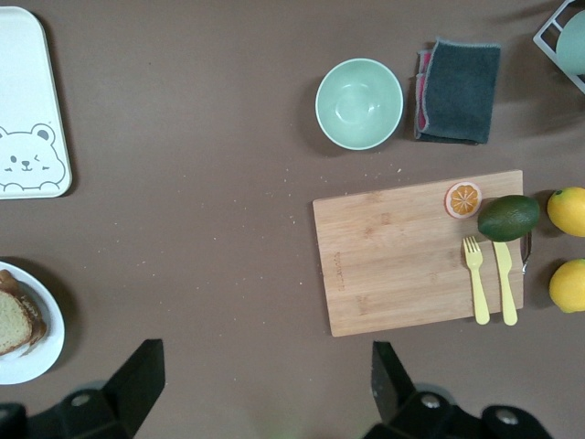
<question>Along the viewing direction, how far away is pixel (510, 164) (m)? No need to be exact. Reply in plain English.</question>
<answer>0.55 meters or so.</answer>
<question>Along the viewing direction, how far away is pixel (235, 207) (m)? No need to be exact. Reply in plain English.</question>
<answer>0.57 meters or so.</answer>
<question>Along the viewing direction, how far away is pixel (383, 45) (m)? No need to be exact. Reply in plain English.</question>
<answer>0.52 meters or so.</answer>
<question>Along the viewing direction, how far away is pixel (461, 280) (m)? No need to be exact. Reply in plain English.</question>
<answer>0.58 meters or so.</answer>
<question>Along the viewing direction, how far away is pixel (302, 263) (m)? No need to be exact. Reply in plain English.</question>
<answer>0.59 meters or so.</answer>
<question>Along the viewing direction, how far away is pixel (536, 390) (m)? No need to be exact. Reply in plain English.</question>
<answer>0.65 meters or so.</answer>
